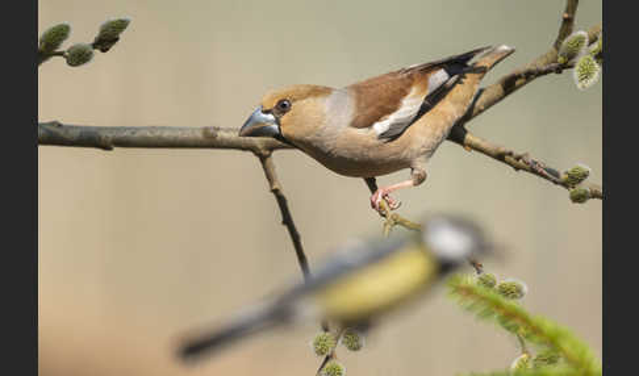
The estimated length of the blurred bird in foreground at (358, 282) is 13.0 centimetres.
